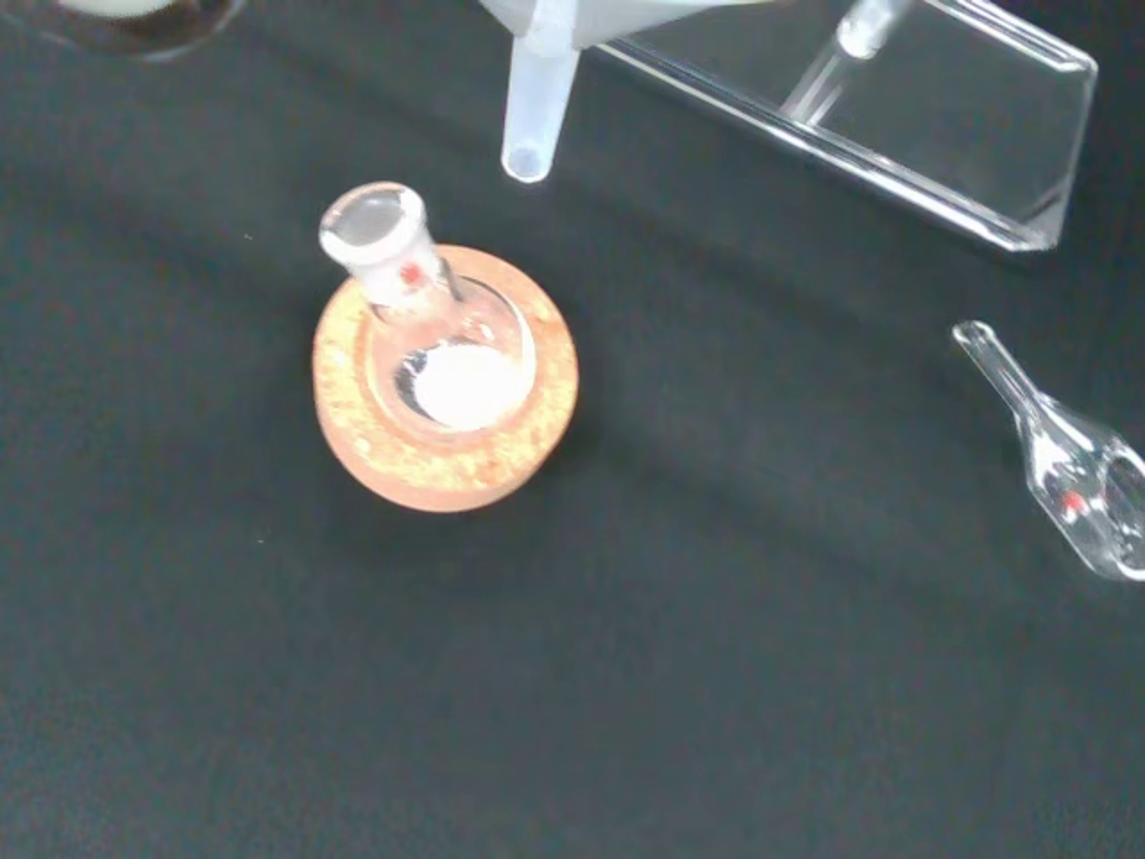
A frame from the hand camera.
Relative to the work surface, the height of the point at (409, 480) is 2.0 cm.
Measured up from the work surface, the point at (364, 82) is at 0.0 cm.
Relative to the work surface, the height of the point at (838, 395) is 0.0 cm.
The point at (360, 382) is 2.3 cm above the work surface.
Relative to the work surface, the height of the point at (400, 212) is 8.1 cm.
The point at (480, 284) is 2.7 cm above the work surface.
